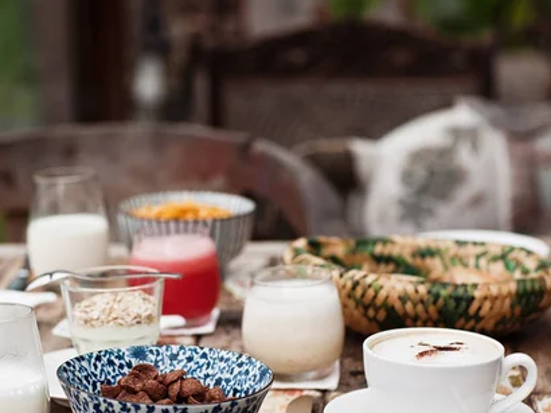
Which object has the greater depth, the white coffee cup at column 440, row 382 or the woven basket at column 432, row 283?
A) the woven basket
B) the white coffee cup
A)
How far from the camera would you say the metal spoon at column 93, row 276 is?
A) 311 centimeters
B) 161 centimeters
B)
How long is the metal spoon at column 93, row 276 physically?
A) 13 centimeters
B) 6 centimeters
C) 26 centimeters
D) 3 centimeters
A)
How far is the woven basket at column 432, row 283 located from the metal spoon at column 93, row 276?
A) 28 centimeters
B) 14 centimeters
A)
